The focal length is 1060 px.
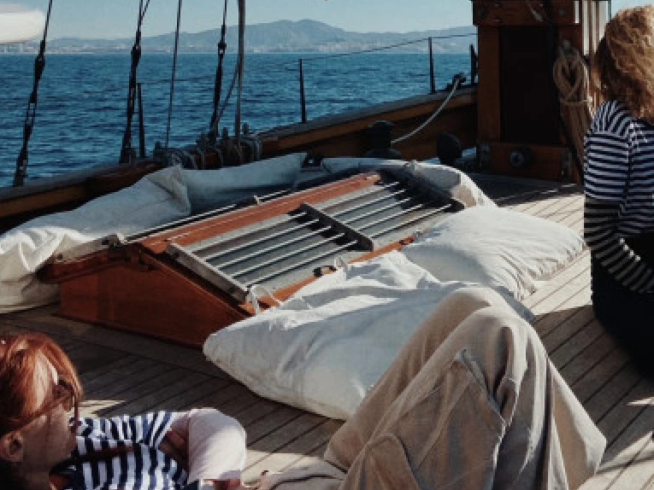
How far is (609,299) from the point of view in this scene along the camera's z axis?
2914 millimetres

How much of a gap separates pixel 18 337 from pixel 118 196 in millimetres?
2493

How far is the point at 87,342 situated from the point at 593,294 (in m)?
1.56

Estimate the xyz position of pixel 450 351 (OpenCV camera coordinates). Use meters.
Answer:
(0.18, 0.15, 1.51)

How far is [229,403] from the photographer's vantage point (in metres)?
2.83

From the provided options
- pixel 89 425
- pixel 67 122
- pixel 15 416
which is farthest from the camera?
pixel 67 122

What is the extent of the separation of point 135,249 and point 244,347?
1.99 ft

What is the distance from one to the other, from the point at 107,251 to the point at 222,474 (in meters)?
1.78

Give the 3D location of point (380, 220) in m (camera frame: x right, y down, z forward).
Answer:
(0.20, -0.09, 3.93)

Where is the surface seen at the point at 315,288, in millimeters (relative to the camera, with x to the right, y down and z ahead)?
(-36, 131, 3202)

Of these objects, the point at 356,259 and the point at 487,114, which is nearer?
the point at 356,259

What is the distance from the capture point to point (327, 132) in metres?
5.69

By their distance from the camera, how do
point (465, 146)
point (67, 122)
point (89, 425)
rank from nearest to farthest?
1. point (89, 425)
2. point (465, 146)
3. point (67, 122)

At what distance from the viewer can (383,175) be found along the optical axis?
440 cm

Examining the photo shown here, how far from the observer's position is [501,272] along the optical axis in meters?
3.42

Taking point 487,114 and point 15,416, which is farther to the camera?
point 487,114

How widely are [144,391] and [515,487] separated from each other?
1.64 metres

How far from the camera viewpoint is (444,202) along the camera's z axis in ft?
14.0

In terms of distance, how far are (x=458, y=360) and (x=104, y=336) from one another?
7.00 ft

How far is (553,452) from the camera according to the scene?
59.3 inches

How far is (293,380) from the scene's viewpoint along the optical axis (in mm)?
2706

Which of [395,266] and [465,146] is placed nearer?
[395,266]

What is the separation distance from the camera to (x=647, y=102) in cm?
269
